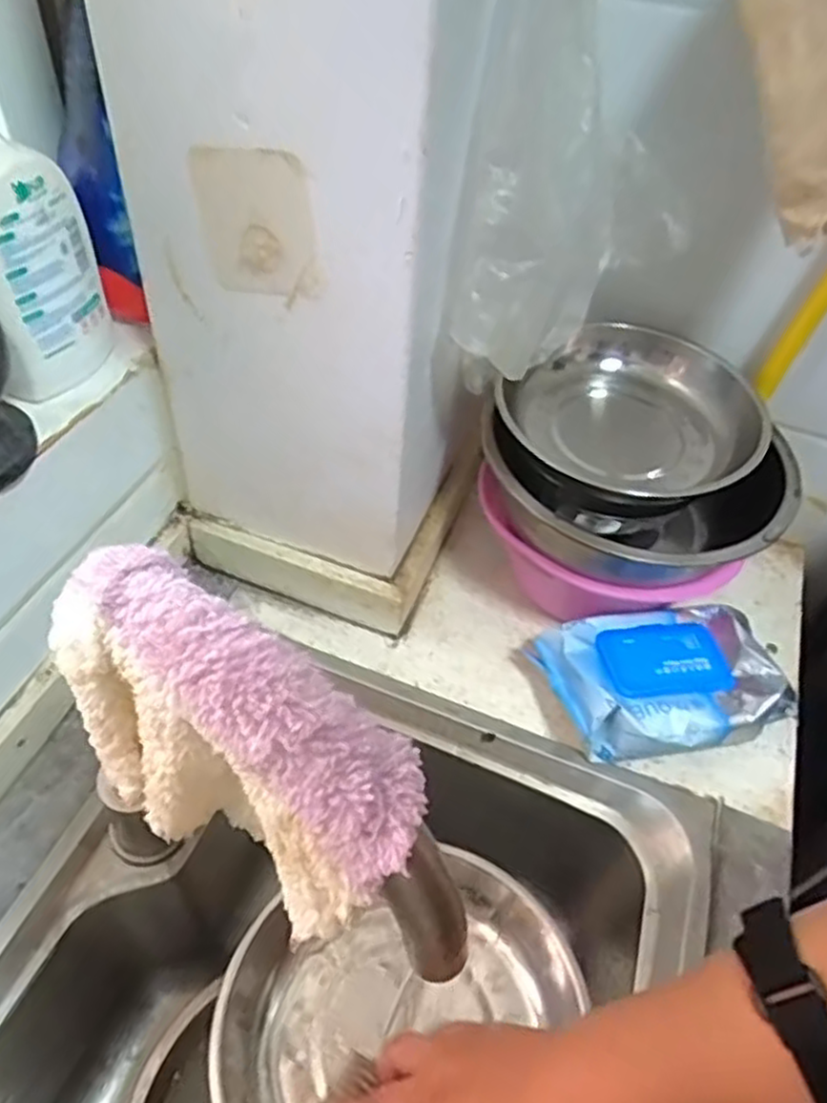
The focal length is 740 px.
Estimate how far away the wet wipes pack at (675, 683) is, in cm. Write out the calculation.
Edge pixels: (523, 646), (795, 706)
Actual span ≈ 22.3 cm
Apparent span = √((795 - 523)² + (706 - 646)²) = 279 px
Depth = focal length × actual span / apparent span = 740 × 22.3 / 279 = 59.1 cm
